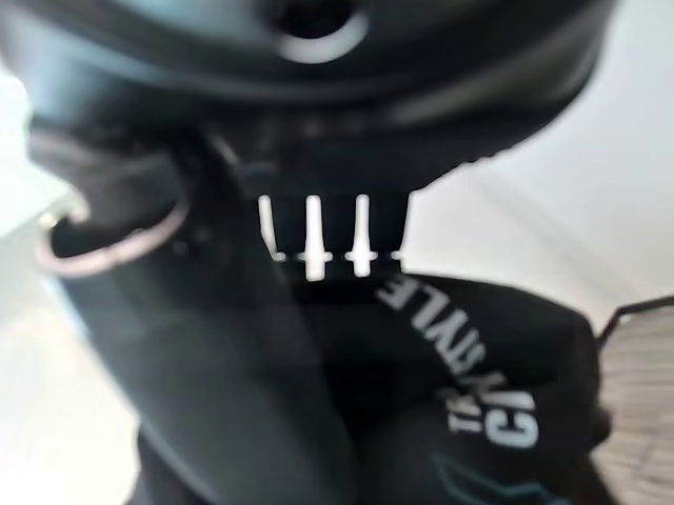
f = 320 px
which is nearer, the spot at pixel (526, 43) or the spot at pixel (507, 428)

The spot at pixel (526, 43).

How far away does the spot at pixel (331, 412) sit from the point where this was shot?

Approx. 7.0 centimetres.

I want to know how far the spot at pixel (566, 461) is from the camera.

Approx. 6.8 centimetres.

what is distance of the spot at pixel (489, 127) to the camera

Approx. 6.1 centimetres.

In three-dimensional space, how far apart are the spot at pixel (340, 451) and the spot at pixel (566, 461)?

Approx. 4.9 centimetres.

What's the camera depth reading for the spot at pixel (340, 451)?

Approx. 6.9 centimetres.

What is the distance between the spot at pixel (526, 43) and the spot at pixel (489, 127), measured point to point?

Approx. 1.5 centimetres.

